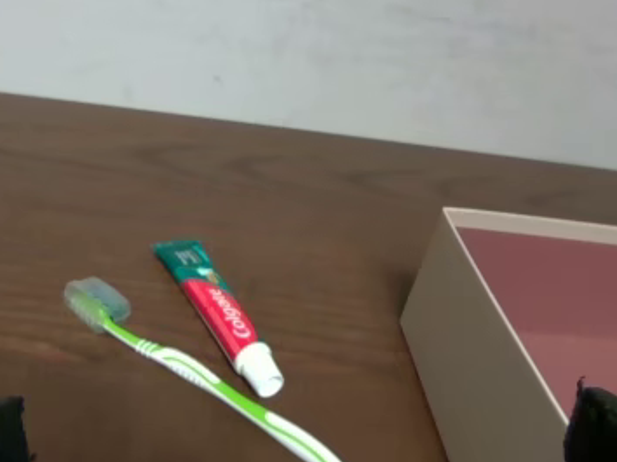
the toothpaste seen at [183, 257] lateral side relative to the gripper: left
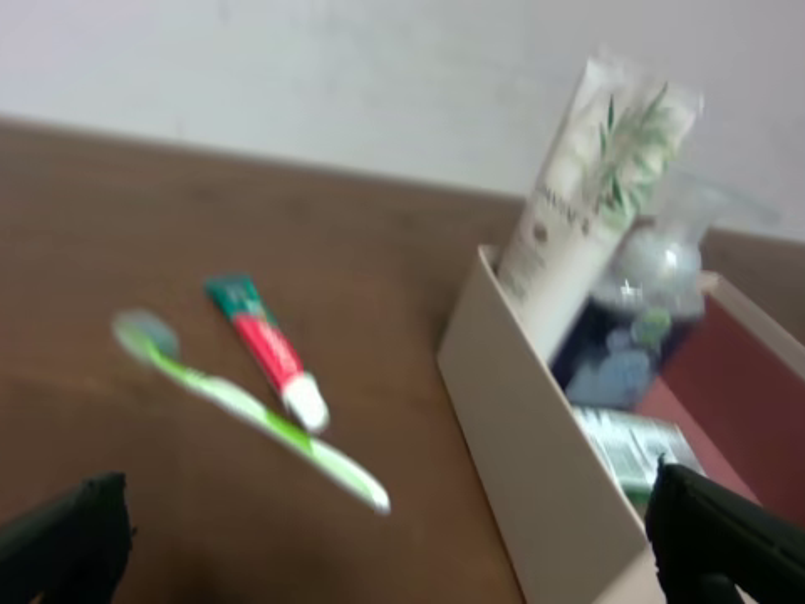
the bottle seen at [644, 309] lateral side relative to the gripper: right
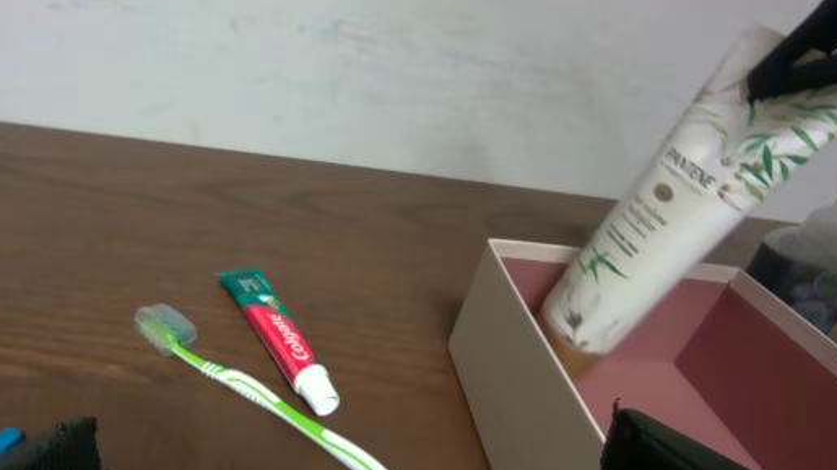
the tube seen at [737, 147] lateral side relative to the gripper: right
